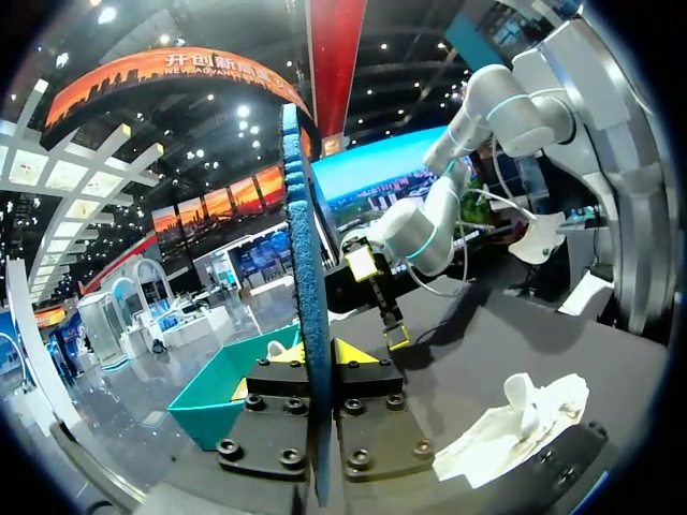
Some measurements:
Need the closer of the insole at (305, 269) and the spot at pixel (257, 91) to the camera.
insole at (305, 269)
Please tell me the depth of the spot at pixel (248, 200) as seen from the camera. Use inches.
248.9
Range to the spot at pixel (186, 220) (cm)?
587.3
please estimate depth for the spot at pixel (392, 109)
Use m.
5.908
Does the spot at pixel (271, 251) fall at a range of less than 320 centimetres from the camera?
No.
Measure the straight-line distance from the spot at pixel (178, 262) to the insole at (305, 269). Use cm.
741.6
